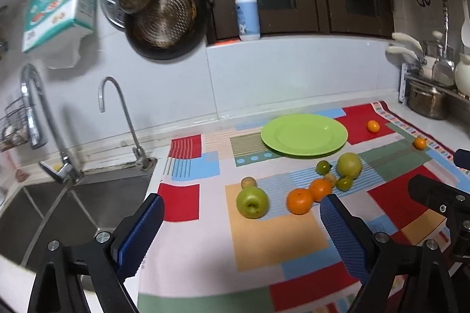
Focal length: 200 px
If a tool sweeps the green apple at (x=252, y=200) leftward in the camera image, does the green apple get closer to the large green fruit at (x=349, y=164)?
no
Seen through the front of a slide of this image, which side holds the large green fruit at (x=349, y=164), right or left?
right
